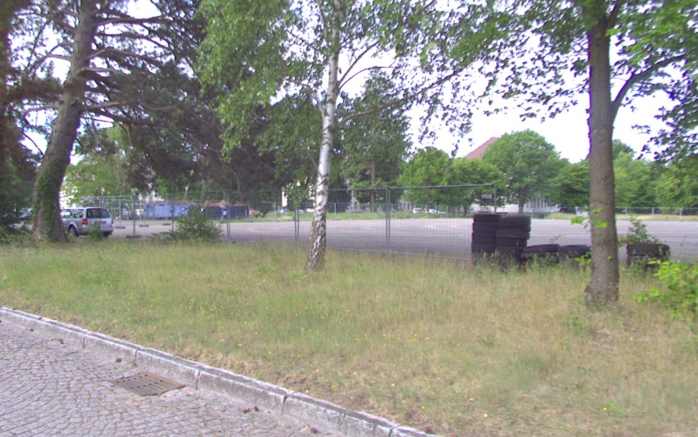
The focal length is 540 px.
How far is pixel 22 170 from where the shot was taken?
19.9m

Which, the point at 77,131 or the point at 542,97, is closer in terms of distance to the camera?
the point at 542,97

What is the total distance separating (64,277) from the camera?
8.33 metres

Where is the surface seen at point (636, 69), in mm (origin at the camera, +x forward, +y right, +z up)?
(6916, 3464, 1761)

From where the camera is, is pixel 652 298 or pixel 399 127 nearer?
pixel 652 298

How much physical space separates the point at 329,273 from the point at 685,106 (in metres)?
5.84

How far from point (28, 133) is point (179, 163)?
24.7ft

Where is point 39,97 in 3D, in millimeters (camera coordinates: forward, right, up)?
(11991, -7382, 2800)

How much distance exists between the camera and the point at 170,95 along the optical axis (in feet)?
39.9

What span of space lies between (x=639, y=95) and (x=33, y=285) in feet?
29.4

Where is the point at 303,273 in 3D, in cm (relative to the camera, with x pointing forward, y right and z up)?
(1010, -86, -100)

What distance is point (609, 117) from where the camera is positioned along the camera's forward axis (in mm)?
6551

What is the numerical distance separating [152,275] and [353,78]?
5017 mm

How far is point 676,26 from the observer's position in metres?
4.57

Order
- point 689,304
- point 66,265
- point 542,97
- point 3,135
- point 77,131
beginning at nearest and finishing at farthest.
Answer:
1. point 689,304
2. point 542,97
3. point 66,265
4. point 3,135
5. point 77,131

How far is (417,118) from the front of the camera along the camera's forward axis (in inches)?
412

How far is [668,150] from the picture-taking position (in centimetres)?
758

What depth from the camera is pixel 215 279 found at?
928 cm

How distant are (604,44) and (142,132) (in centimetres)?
1962

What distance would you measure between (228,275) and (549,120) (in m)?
5.99

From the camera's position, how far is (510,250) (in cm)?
1182

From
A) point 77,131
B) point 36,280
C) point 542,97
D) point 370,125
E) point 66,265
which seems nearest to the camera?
point 542,97

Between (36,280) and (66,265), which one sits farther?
(66,265)
